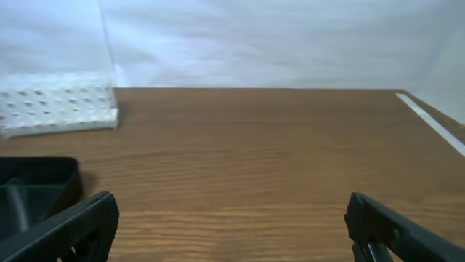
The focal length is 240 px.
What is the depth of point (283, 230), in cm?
27.7
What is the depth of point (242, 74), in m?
0.60
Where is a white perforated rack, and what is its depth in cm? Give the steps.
Pixel: (62, 102)
Opposite edges: (54, 73), (60, 131)
Size in pixels = sqrt((60 - 54)^2 + (131 - 73)^2) = 58 px
Physical size: about 9.8 cm
Depth = focal length * physical size / size in pixels = 240 * 9.8 / 58 = 40.6 cm
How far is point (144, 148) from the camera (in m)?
0.39
